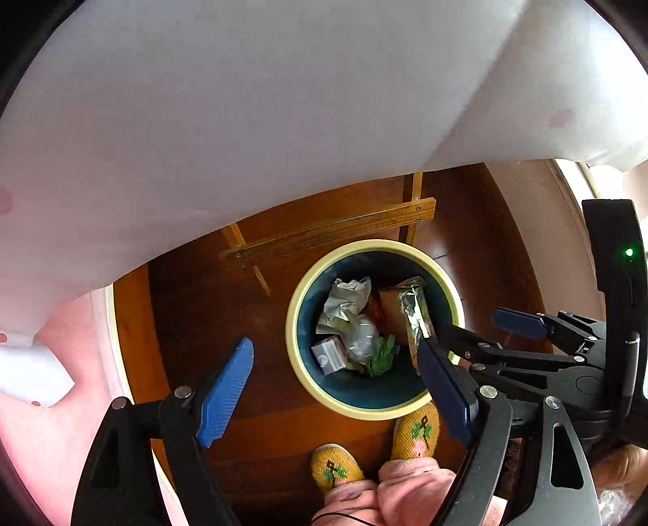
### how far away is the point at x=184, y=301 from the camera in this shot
Somewhere near 56.0 cm.

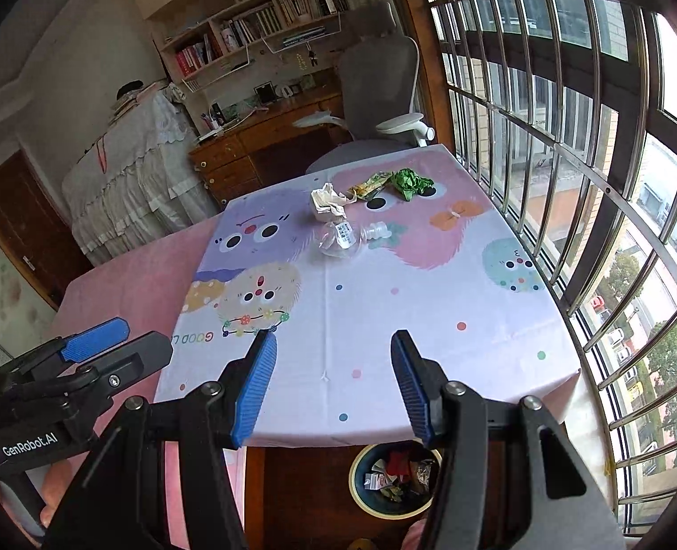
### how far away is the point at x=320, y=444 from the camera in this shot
Somewhere near 33.6 cm.

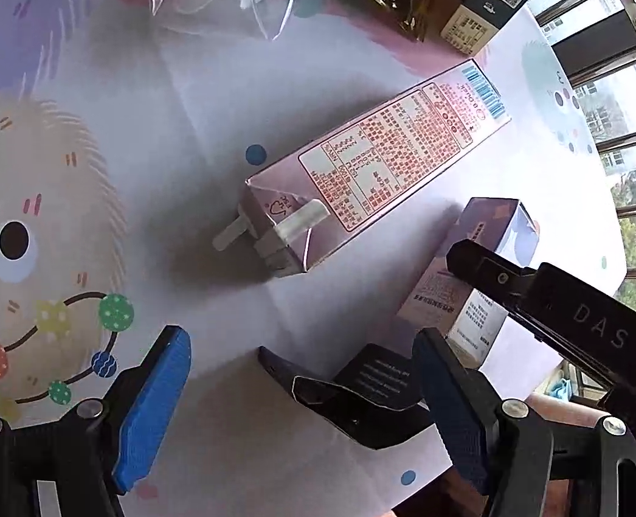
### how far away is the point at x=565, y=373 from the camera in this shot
Somewhere near 73.9 cm.

